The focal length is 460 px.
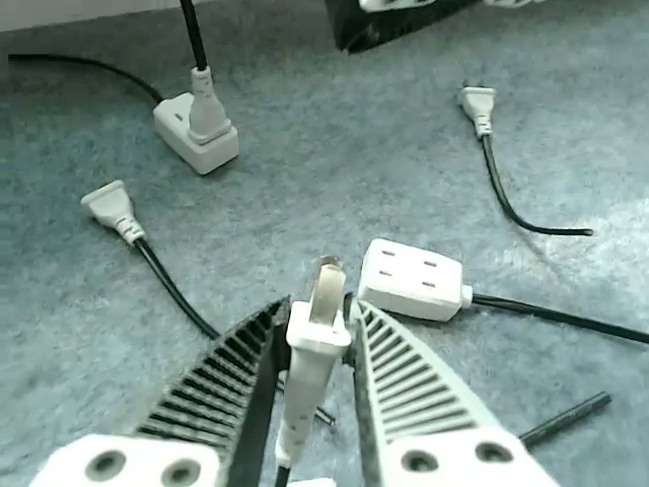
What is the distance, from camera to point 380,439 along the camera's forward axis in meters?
0.079

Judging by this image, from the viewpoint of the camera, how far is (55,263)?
23.4 centimetres

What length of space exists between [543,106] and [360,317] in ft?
0.962

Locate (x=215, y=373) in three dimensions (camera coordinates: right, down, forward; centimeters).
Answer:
(-2.2, 2.7, 9.4)

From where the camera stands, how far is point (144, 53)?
1.078 feet

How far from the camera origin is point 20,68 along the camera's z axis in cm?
30.9

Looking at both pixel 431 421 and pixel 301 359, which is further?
pixel 301 359

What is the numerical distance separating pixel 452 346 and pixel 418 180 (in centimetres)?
10.9

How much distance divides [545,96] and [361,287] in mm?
230

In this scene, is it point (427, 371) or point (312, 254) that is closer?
point (427, 371)

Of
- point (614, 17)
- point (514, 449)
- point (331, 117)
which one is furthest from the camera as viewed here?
point (614, 17)

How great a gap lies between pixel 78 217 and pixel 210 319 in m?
0.096

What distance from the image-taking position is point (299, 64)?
13.35 inches

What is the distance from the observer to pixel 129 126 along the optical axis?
0.950ft

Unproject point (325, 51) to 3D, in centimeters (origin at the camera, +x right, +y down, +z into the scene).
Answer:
(0.0, -14.6, 35.0)

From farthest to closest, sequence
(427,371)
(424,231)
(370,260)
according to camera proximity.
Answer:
(424,231), (370,260), (427,371)

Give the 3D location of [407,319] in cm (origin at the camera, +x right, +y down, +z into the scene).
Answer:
(4.2, 3.9, 23.4)

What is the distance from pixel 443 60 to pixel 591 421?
0.269 metres

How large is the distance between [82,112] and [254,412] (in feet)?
0.885

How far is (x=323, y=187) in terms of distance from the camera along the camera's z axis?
0.911ft

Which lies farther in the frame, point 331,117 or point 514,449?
point 331,117

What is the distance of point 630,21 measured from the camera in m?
0.419

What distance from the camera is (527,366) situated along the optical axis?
22.5 cm
